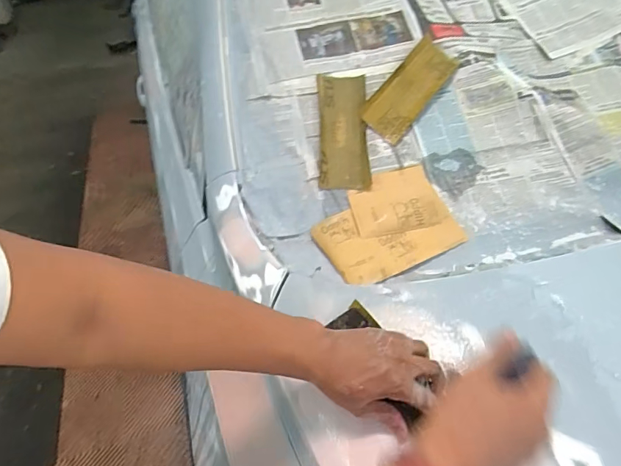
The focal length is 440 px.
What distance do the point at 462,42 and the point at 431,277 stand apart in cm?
48.5

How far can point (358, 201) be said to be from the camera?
2.443ft

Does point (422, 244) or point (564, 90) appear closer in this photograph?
point (422, 244)

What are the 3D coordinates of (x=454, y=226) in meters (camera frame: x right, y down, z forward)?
(0.242, -0.010, 0.735)

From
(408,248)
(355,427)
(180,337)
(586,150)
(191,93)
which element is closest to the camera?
(180,337)

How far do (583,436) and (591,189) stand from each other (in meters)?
0.450

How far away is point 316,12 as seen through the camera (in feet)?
2.917

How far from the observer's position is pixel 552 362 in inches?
22.12

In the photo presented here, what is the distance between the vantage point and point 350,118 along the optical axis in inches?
31.37

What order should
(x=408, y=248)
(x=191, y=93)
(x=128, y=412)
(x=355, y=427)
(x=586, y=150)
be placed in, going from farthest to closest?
(x=128, y=412), (x=191, y=93), (x=586, y=150), (x=408, y=248), (x=355, y=427)

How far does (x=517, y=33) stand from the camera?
2.902ft

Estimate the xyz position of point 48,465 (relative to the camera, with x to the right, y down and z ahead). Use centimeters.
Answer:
(-91.2, 81.0, 156.7)

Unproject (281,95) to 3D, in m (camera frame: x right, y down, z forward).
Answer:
(-0.054, -0.252, 0.816)

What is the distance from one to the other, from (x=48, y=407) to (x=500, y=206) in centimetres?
167.6

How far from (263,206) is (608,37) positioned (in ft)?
2.672

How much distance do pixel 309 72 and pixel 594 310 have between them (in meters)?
0.617

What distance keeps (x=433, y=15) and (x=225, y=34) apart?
16.63 inches

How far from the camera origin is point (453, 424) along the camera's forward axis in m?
0.343

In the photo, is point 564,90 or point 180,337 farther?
point 564,90

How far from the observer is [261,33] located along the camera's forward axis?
861mm

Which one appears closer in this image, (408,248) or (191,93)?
(408,248)

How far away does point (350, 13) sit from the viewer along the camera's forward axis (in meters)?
0.884

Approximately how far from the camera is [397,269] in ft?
2.254
